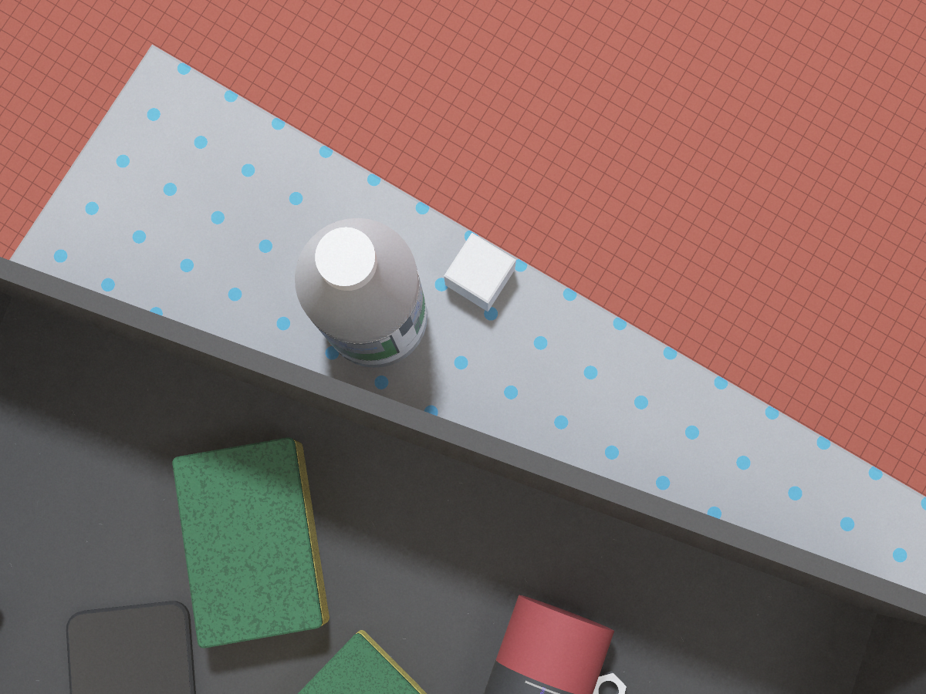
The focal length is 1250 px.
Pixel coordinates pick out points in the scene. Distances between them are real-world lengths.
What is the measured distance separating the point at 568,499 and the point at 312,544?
157 millimetres

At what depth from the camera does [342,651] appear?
74.4 cm

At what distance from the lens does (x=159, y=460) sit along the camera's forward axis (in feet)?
2.595

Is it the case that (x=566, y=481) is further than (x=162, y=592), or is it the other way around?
(x=162, y=592)

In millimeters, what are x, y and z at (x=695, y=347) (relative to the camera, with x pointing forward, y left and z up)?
(1732, -321, -1)

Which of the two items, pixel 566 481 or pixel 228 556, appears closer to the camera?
pixel 566 481

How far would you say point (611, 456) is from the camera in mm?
790

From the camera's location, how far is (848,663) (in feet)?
2.517

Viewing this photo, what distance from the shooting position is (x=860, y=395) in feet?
5.641

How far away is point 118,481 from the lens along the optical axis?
78.9 centimetres

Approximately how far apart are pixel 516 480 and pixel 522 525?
37 mm

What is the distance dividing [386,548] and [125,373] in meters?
0.201

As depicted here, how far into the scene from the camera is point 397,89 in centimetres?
179.1

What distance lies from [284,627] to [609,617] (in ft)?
0.651

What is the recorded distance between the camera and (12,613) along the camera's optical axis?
0.779m

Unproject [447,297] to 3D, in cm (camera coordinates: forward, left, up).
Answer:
(80.6, 1.0, 3.2)
